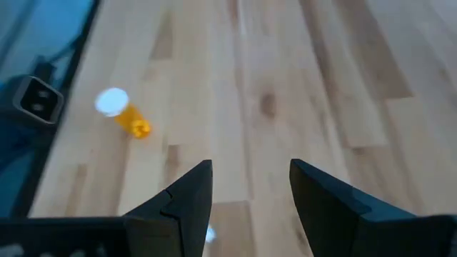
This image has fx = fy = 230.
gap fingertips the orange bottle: 15.7 cm
